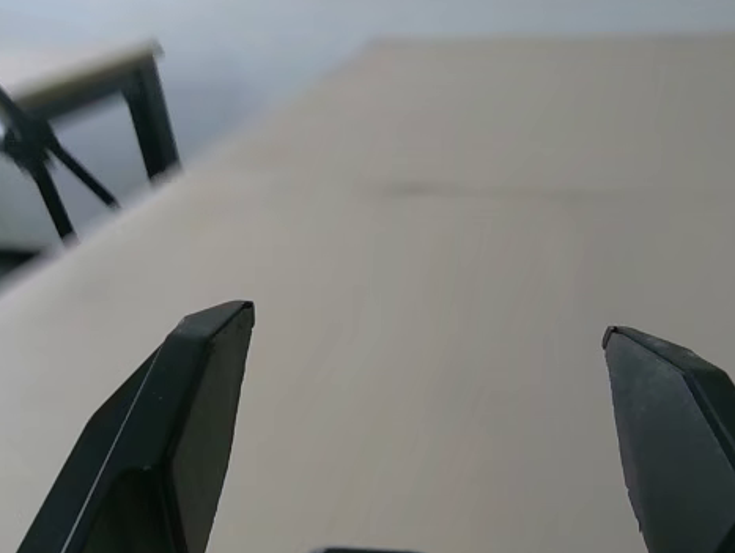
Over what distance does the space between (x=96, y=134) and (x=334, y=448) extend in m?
1.688

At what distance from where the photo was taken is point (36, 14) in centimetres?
151.7

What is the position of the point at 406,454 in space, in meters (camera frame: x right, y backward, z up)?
(0.013, -0.203, -0.059)

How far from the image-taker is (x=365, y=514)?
0.184 metres

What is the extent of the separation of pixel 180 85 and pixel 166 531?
1.561 m

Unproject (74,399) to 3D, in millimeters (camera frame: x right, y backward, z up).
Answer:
(-122, -260, -51)

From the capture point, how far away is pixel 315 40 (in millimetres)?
1326

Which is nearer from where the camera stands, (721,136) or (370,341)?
(370,341)

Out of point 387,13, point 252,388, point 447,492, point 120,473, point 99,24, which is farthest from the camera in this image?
point 99,24

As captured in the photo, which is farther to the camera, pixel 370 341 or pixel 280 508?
pixel 370 341

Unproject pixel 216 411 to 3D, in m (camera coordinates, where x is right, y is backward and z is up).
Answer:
(-0.024, -0.098, -0.021)

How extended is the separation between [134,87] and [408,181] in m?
0.785

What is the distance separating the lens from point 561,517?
0.566ft

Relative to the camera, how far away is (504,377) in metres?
0.229

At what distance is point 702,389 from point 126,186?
6.019 ft

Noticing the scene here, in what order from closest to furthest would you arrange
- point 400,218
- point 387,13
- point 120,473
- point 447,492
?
point 120,473
point 447,492
point 400,218
point 387,13

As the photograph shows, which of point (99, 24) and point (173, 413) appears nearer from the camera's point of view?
point (173, 413)

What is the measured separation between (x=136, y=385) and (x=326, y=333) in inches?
7.37

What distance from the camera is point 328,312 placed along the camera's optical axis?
28.8cm

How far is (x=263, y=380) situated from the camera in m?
0.251

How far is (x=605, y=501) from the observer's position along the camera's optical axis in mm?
175

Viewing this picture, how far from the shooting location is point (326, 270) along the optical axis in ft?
1.069

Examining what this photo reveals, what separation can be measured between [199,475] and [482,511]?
0.116m
